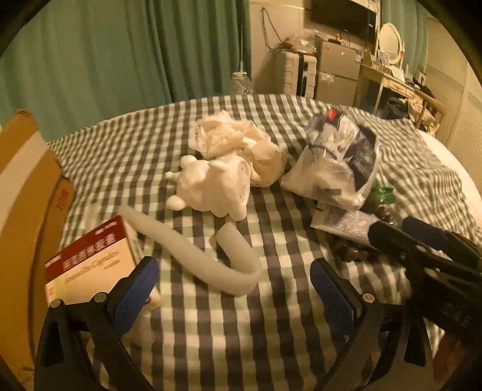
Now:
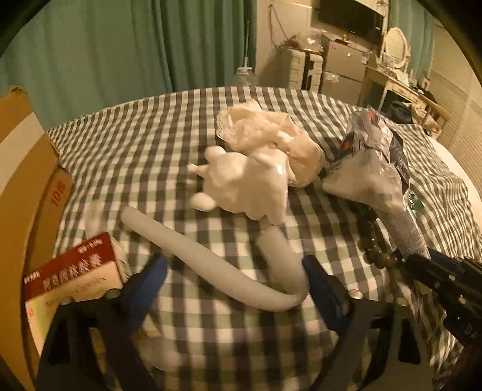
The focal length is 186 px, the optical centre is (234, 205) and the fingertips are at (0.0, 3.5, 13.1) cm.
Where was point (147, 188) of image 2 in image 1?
[135, 193]
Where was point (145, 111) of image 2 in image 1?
[136, 124]
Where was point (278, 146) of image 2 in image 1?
[244, 151]
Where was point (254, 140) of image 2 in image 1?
[221, 147]
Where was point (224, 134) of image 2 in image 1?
[195, 143]
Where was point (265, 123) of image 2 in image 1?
[230, 132]
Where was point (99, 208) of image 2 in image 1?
[96, 211]
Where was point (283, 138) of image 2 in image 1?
[247, 144]
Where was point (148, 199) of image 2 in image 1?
[136, 203]
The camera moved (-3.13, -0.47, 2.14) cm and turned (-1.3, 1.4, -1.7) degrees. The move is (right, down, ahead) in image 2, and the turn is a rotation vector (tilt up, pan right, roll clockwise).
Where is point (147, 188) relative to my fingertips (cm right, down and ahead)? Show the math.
In image 1: (135, 193)
Lens distortion: too large to triangulate
Depth by eye: about 16.1 cm
Right of the camera: about -8.2 cm
Down from the camera: about -1.6 cm
From the fingertips = (right, down, depth) - fingertips = (-8.2, -1.6, 16.1) - (0.0, 3.5, 13.1) = (-8.2, -5.1, 3.0) cm
Is that point where the fingertips would close? no
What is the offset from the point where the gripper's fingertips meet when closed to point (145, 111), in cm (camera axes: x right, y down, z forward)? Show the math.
In image 1: (136, 124)
Lens distortion: too large to triangulate
Depth by eye: about 23.9 cm
Right of the camera: about -14.0 cm
Down from the camera: about -14.8 cm
From the fingertips = (right, down, depth) - fingertips = (-14.0, -14.8, 23.9) - (0.0, 3.5, 13.1) = (-14.0, -18.3, 10.8) cm
Is that point where the fingertips would close? no
